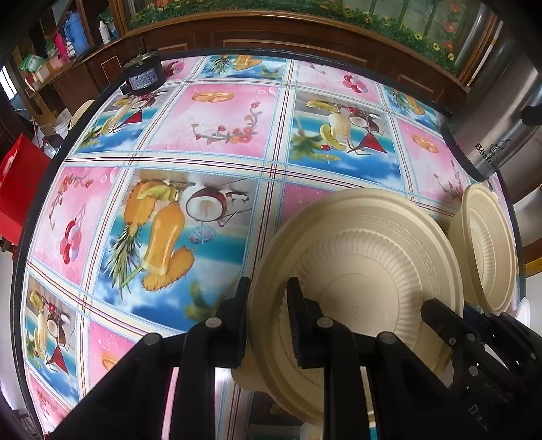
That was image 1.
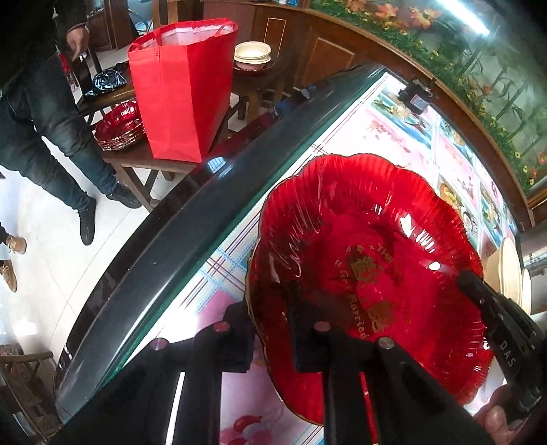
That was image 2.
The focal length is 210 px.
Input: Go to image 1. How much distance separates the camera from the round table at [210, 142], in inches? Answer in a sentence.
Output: That's 7.2 inches.
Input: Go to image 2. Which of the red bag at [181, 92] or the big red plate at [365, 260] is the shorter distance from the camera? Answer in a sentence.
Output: The closer one is the big red plate.
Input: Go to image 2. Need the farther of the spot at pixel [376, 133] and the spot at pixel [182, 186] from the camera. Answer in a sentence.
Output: The spot at pixel [376, 133] lies farther out.
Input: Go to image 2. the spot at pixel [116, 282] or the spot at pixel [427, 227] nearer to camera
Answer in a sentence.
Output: The spot at pixel [116, 282] is nearer.
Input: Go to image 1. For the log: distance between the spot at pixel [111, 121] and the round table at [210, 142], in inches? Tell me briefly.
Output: ~6.9 inches
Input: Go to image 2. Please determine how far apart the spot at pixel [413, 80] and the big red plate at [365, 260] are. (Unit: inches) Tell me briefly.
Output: Roughly 14.8 inches in a straight line.
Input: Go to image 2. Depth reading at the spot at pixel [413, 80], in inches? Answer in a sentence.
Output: It's about 9.9 inches away.
